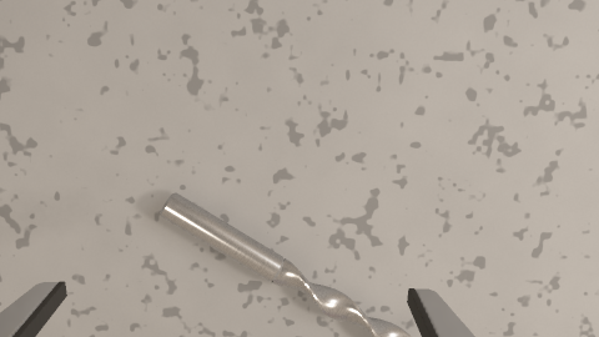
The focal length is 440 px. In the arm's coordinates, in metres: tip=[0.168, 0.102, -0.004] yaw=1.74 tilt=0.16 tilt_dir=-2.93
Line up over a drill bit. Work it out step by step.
Drill bit: pixel (281, 271)
Where the gripper would land: (259, 198)
Error right in the picture ≈ 0.010 m
Error up in the picture ≈ -0.029 m
Picture right, in the arm's axes = (cos(yaw), sin(yaw)) = (cos(1.74), sin(1.74)) = (-0.168, 0.986)
Picture up, in the arm's axes = (-sin(yaw), cos(yaw)) = (-0.986, -0.168)
Move = error right · picture right + error up · picture up = 0.010 · (-0.168, 0.986) + (-0.029) · (-0.986, -0.168) = (0.027, 0.015) m
Target = tip + move = (0.168, 0.102) + (0.027, 0.015) = (0.195, 0.117) m
Distance to move = √(0.027² + 0.015²) = 0.031 m
Lined up to begin with (within 0.02 m)? 0.031 ≥ 0.02, so no
